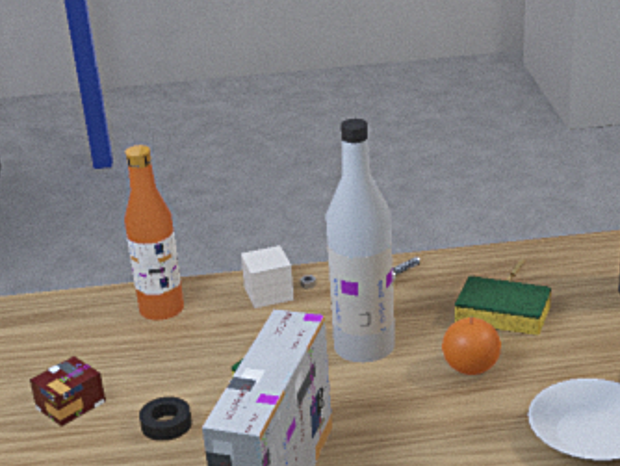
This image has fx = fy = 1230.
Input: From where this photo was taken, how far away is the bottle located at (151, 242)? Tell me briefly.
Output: Depth: 1.55m.
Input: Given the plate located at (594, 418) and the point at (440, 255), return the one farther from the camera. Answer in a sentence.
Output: My answer is the point at (440, 255).
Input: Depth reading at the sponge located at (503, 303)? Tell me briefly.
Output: Maybe 1.54m.
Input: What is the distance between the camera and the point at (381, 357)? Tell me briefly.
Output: Around 1.50m.
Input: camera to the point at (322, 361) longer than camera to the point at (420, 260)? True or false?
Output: false
